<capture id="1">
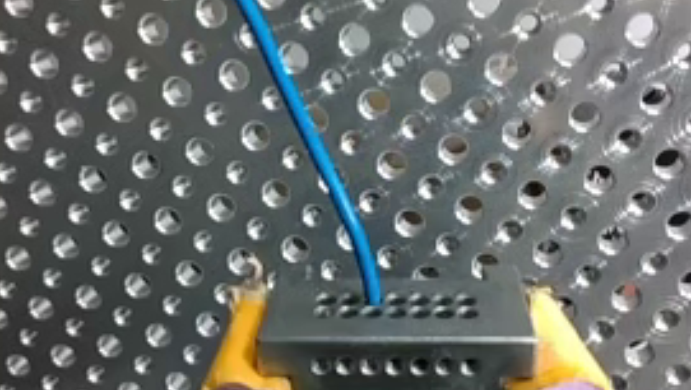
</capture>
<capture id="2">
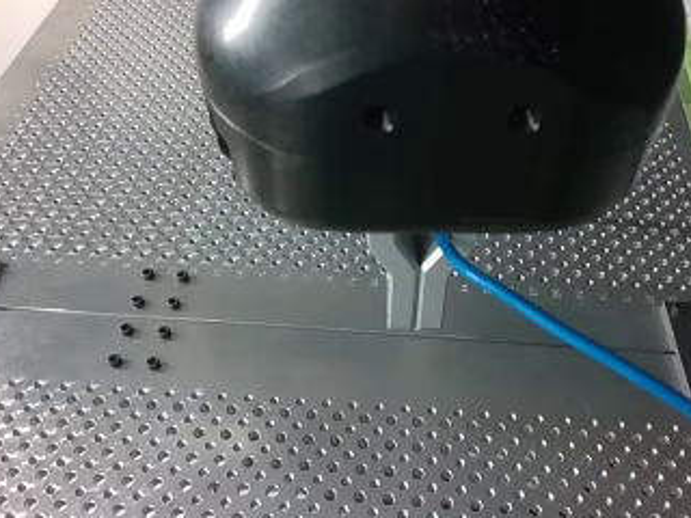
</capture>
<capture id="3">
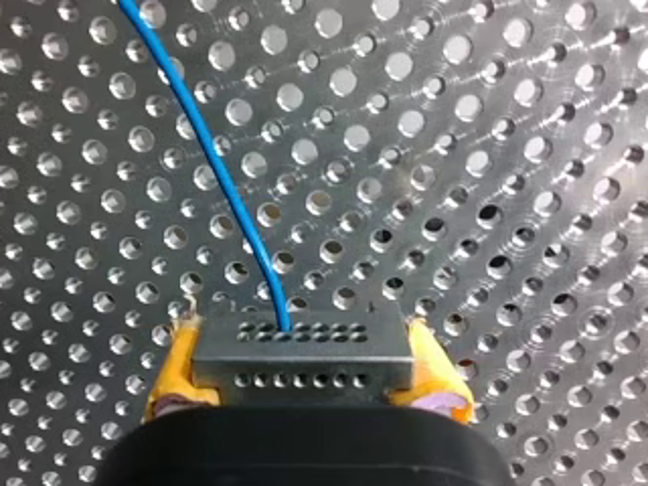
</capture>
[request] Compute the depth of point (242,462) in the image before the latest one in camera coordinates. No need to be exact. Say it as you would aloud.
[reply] forty-six centimetres
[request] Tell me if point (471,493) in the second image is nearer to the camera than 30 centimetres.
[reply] no
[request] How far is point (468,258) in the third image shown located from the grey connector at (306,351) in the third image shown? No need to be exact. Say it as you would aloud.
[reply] fourteen centimetres
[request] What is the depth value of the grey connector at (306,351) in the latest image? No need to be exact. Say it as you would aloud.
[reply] eleven centimetres
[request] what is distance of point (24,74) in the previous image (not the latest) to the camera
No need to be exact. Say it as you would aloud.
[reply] seventy-nine centimetres
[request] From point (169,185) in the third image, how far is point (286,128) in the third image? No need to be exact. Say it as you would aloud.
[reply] five centimetres
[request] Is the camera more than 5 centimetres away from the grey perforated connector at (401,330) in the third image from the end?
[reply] yes
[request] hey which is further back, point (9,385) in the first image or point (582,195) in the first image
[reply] point (9,385) in the first image
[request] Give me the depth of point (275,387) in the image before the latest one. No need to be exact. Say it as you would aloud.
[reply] fifty centimetres
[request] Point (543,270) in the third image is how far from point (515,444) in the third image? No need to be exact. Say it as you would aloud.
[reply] eight centimetres
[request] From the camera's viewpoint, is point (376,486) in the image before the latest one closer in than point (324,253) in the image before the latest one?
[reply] yes
